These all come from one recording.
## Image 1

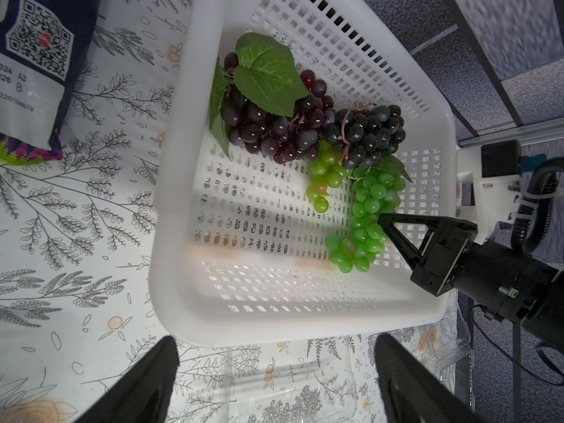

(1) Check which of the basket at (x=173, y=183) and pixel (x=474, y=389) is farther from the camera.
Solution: Pixel (x=474, y=389)
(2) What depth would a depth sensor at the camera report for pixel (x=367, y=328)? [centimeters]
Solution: 20.6 centimeters
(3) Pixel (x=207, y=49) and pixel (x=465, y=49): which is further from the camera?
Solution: Pixel (x=465, y=49)
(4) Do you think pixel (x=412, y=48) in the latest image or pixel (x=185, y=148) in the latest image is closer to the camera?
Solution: Pixel (x=185, y=148) in the latest image
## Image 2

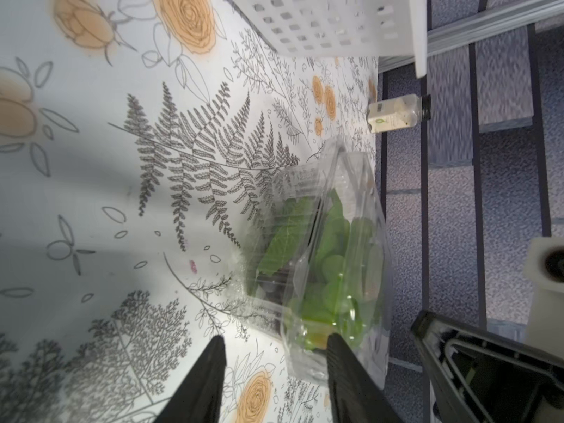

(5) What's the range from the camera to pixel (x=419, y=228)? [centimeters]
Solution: 54.3 centimeters
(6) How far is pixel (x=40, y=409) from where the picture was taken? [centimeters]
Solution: 7.6 centimeters
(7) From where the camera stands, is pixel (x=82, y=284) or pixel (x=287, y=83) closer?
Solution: Pixel (x=82, y=284)
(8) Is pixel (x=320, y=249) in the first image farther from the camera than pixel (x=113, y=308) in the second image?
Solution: Yes
